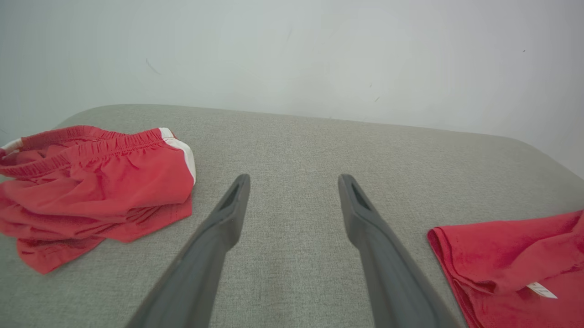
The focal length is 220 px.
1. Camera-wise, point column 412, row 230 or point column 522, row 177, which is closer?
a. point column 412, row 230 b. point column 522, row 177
a
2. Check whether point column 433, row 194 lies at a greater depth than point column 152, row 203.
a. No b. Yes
b
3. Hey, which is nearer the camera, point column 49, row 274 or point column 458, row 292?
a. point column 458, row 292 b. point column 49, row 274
b
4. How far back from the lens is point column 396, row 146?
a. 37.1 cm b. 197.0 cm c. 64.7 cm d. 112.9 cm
a
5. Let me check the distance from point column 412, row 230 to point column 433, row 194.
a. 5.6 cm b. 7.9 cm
b
